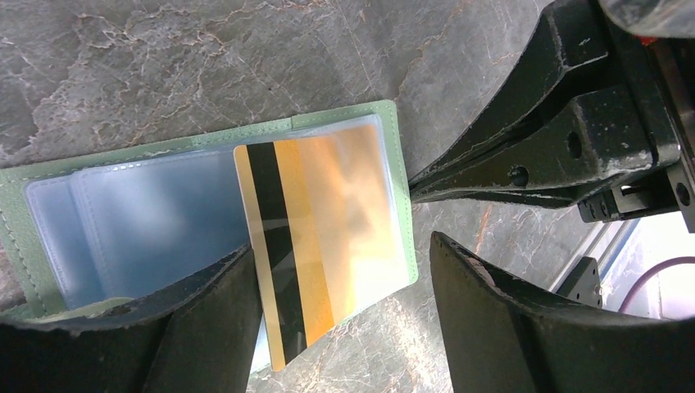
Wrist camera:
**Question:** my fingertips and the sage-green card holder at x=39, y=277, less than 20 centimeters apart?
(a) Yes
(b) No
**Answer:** (a) Yes

